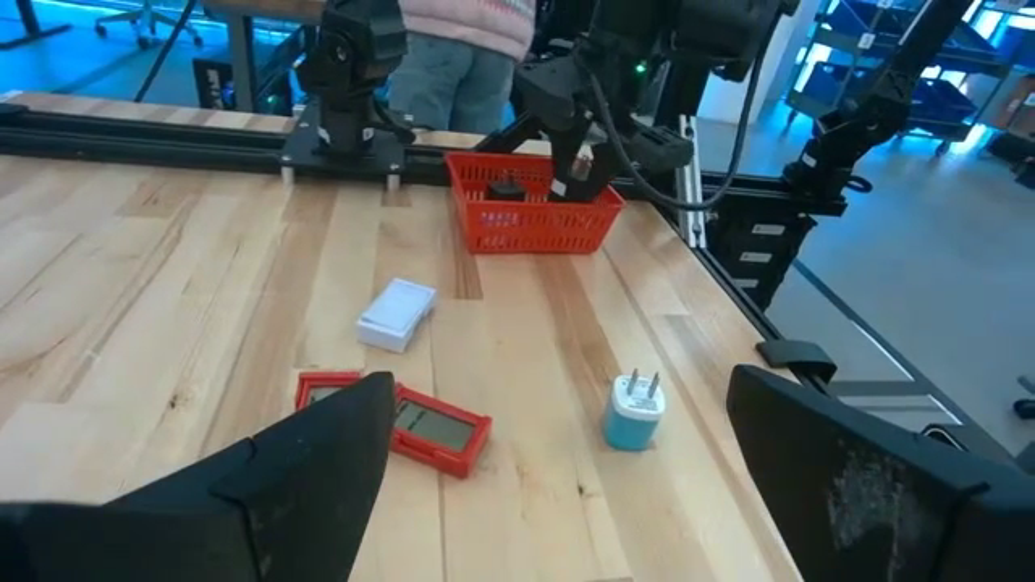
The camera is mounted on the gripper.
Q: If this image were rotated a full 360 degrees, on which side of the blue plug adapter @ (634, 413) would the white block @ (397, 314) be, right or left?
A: left
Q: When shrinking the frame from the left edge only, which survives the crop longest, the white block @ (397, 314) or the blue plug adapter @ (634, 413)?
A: the blue plug adapter
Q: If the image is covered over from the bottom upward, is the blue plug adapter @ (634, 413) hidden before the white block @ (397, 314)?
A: yes
